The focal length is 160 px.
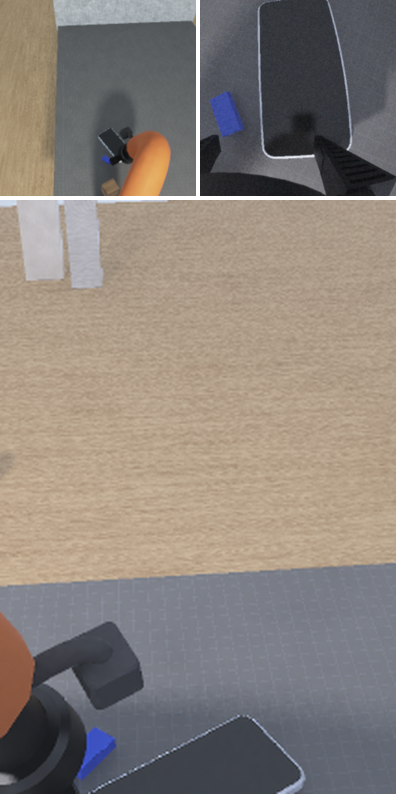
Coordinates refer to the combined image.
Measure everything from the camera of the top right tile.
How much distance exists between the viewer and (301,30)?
13.2cm

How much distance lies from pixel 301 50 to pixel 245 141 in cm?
9.1

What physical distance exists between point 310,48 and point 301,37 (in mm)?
13

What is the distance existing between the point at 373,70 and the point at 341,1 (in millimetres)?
80

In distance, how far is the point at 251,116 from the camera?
131mm

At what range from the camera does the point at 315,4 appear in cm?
13.6

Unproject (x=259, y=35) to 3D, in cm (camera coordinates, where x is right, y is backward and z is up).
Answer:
(-3.4, -13.3, 5.6)

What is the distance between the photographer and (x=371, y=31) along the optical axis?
0.456ft

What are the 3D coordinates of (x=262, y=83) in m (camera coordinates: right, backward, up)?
(-0.028, -0.126, 0.012)

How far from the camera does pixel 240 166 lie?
125mm

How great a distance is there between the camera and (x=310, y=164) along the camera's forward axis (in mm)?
124

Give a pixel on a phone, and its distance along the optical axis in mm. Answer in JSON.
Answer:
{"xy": [301, 78], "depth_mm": 126}

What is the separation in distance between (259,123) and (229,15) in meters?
0.120

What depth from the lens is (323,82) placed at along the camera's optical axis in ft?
0.409

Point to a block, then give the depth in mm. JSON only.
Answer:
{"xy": [226, 114], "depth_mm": 121}

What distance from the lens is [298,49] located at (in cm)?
12.9
